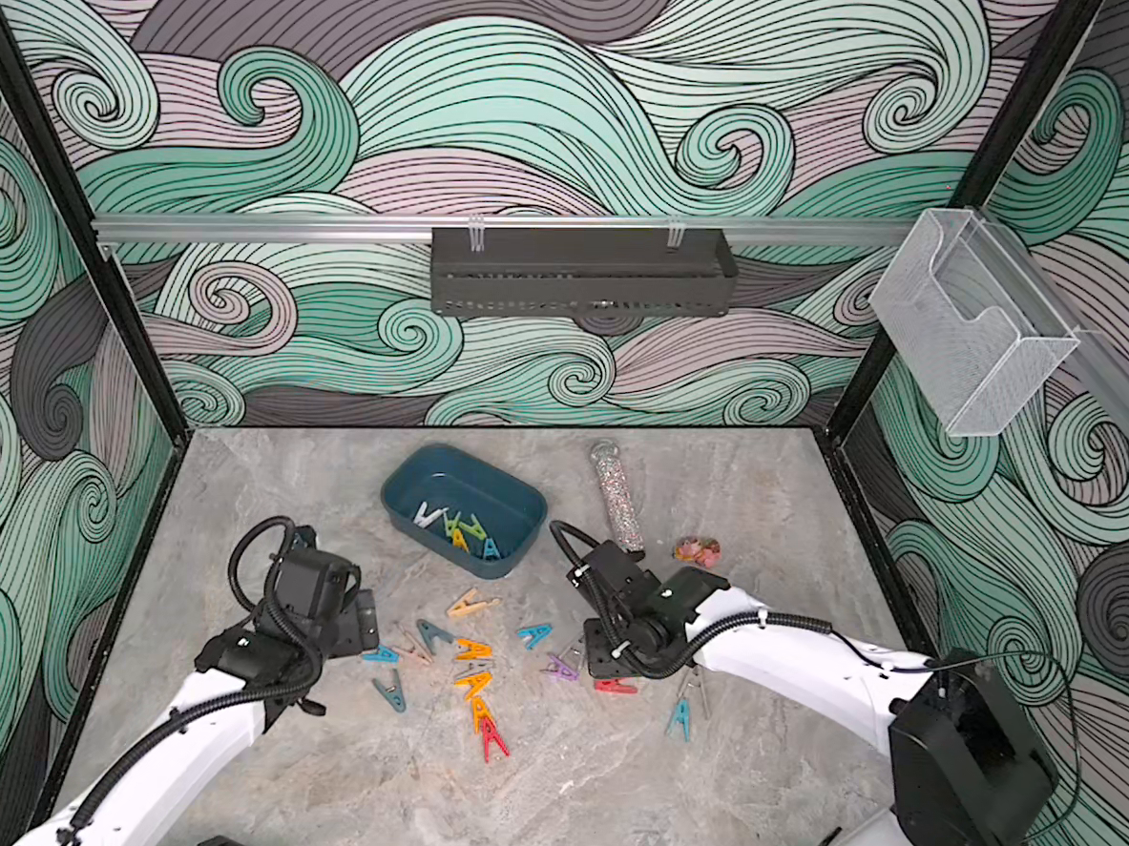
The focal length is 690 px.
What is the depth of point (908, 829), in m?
0.478
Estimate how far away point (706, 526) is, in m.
1.105
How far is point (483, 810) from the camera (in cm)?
83.0
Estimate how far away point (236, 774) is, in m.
0.858
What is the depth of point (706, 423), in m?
1.262
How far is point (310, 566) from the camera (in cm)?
63.0
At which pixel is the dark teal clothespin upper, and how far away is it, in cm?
(428, 632), 96.8 cm
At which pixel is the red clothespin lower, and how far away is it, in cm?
(491, 733), 87.9 cm
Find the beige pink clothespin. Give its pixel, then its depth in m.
(417, 651), 0.947 m
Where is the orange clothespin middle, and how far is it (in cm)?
(473, 684), 92.4 cm
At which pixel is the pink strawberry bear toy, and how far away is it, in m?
(706, 550), 1.025 m
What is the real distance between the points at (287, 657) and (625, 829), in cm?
48.4
